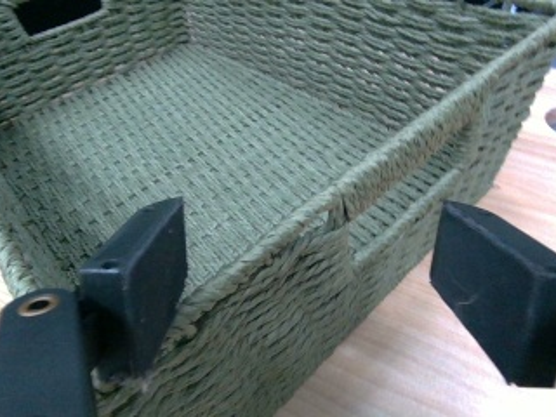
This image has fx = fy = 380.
> Estimate the camera's range to the spot at (527, 362). (Unit: inches) Round it. Digits only.
3
> Report the depth value at the spot at (541, 258). (Unit: inches) Round it. Digits only.
3
> The spot at (428, 211) vs the spot at (296, 72), which is nearer the lens?
spot at (428, 211)
> Is the spot at (303, 125) at less than 6 inches from the camera? Reply YES or NO.
NO
> How far away from the viewer does the spot at (280, 214) sit, in inches? Round it. Digits only.
10
> Please report the distance between the lens and the spot at (466, 398). (Unit: inches) Round it. Digits only.
7
> What distance separates the spot at (527, 362) from the spot at (280, 214), in inches? Round it. Digits only.
8
> Distance between the spot at (541, 258) and the spot at (466, 398) please
(Unit: inches) Round it. Digits only.
5
